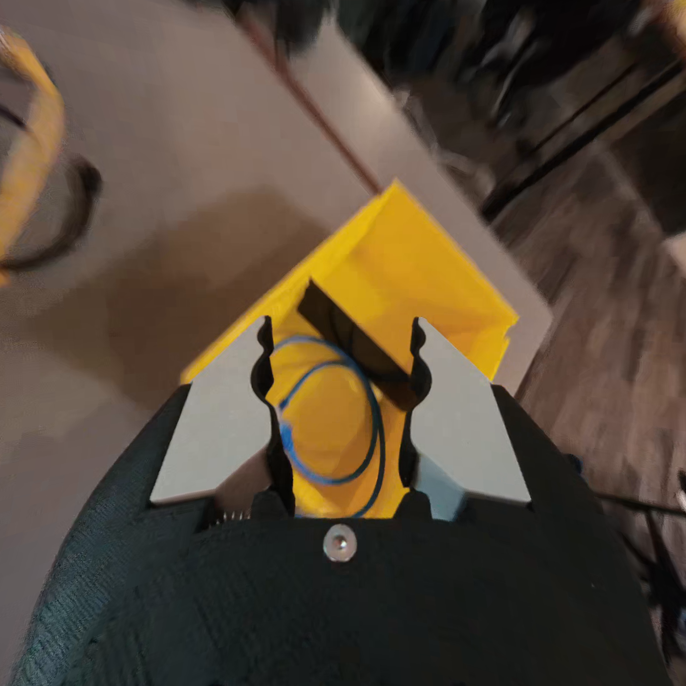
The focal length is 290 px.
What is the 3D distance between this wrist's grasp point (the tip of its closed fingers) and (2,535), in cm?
29.0

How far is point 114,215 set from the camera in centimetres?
28.5

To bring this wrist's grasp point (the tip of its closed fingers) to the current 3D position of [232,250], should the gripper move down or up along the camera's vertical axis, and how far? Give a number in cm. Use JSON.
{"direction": "up", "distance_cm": 9.2}

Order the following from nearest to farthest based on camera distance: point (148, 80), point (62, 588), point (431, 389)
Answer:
1. point (62, 588)
2. point (431, 389)
3. point (148, 80)

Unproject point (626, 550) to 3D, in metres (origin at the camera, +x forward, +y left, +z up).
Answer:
(1.510, -1.490, -1.087)

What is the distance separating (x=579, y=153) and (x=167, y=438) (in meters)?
3.633

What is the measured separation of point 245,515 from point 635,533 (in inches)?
95.24

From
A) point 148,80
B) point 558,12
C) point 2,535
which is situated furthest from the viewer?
point 558,12

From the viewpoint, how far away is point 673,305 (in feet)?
8.391

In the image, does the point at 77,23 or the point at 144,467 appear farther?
the point at 77,23

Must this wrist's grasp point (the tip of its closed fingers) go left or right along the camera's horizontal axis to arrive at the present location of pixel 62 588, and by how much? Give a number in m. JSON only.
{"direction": "left", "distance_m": 0.047}

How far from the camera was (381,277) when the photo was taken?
1.318 ft

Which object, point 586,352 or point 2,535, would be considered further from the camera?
point 586,352

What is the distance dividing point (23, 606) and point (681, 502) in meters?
2.980

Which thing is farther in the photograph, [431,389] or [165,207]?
[165,207]

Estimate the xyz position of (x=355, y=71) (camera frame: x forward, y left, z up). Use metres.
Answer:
(0.482, -0.021, 0.454)

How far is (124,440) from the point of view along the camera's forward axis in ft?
0.810

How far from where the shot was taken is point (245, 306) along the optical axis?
31.8cm

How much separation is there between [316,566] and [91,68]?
496 millimetres

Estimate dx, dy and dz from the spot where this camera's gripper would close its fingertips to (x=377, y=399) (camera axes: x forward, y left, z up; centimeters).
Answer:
(20.1, -4.3, -8.3)

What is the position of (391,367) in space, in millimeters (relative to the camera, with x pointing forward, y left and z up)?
(299, -51, -25)

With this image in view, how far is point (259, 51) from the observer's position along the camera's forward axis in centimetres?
40.7

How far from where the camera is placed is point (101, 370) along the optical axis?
25.2 cm

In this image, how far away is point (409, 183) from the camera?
47.4 cm

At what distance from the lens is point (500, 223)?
1.777 meters

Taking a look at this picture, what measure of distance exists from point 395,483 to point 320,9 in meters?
0.615

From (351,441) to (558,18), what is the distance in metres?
1.833
